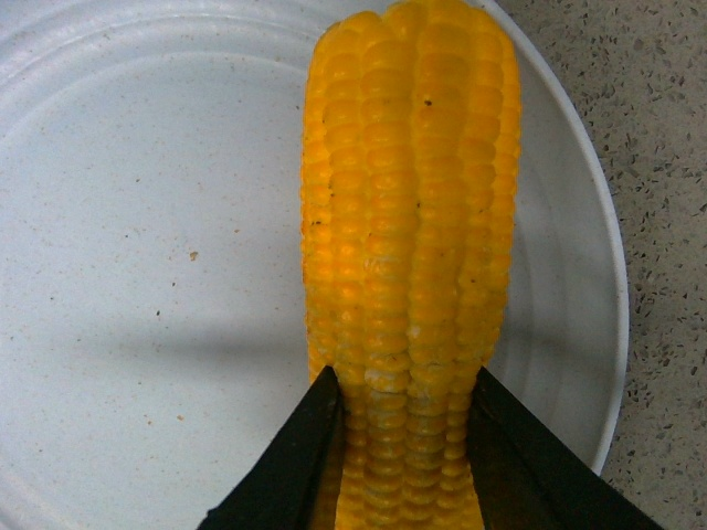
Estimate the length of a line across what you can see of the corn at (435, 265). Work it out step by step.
True size: about 4.1 cm
Endpoints: (303, 265), (508, 265)
Size in the image = 508 - 303 = 205 px
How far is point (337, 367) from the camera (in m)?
0.089
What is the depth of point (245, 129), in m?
0.125
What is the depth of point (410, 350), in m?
0.081
